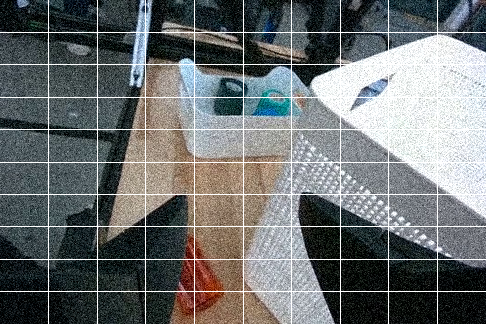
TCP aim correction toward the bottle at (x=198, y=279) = 32 millimeters to the left, 136 millimeters down
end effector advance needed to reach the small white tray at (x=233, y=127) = 267 millimeters
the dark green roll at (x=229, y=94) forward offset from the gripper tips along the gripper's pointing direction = 357 millimeters
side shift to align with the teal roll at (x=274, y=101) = 67 millimeters to the right
